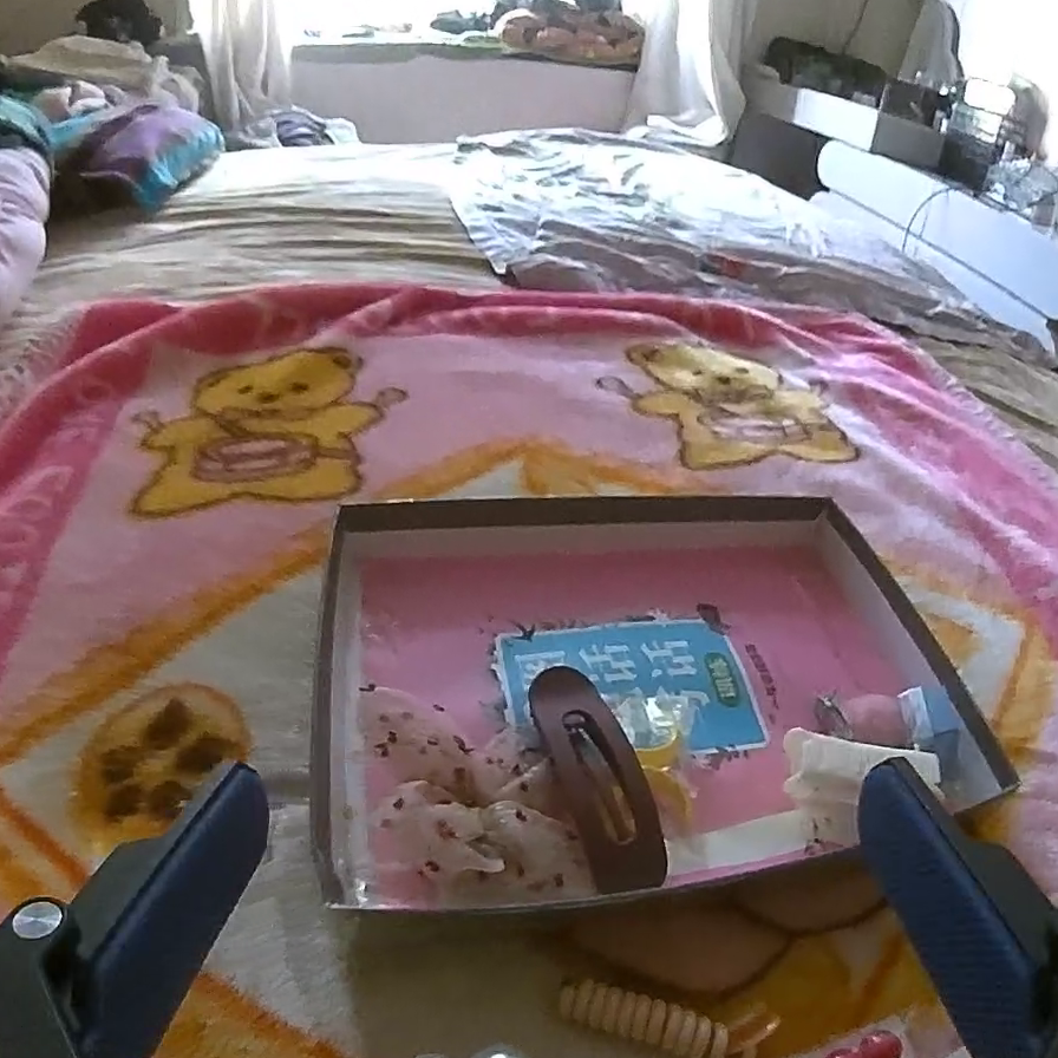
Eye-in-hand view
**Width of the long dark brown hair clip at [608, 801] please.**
about 0.034 metres

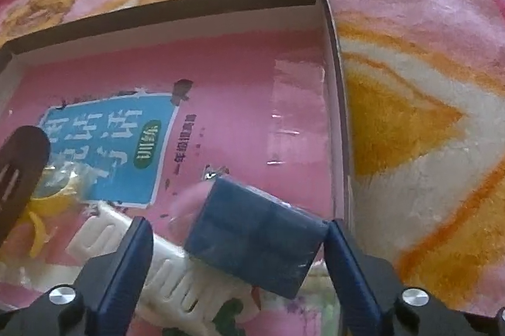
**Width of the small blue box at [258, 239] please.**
about 0.041 metres

